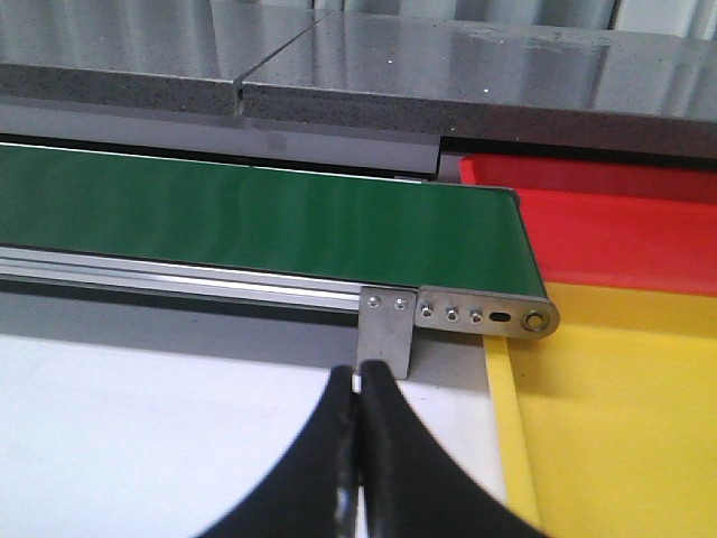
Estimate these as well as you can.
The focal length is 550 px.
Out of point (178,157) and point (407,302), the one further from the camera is point (178,157).
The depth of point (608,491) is twenty-nine centimetres.
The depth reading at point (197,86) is sixty centimetres.
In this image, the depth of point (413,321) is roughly thirty-three centimetres.
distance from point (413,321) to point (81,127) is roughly fifty-two centimetres
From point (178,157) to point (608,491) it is fifty-six centimetres.
